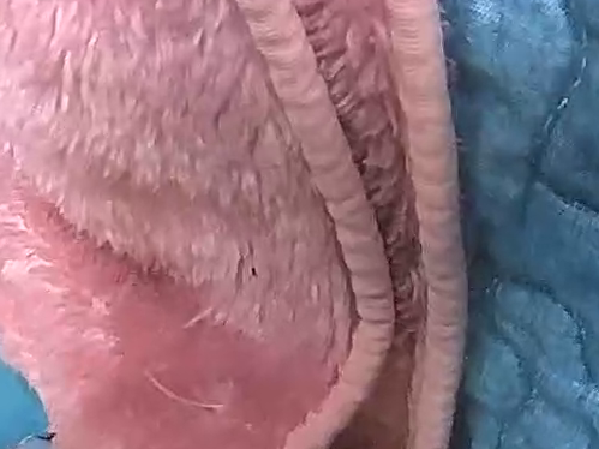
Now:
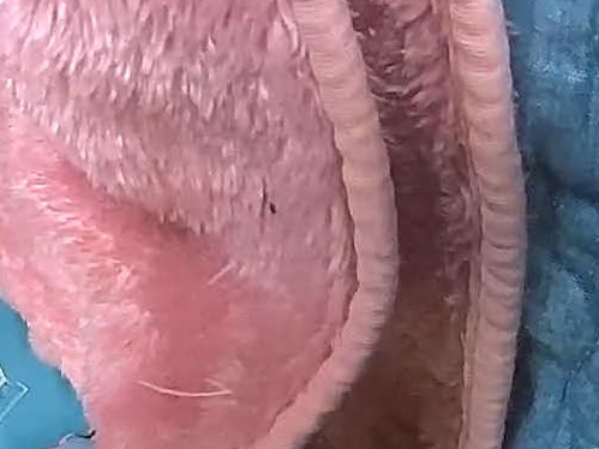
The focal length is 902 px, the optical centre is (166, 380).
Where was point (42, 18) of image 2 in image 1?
[46, 106]
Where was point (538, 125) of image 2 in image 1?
[480, 223]
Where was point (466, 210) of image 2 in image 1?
[414, 291]
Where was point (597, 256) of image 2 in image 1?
[528, 332]
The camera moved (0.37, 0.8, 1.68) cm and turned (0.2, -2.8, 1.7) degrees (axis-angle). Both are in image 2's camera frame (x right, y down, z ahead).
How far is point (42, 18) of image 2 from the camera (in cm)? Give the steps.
Match in image 1: (46, 106)
Lens distortion: too large to triangulate
Depth ≈ 10.7 cm
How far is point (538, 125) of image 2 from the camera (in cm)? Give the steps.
Match in image 1: (480, 223)
Lens distortion: too large to triangulate
Depth ≈ 9.6 cm
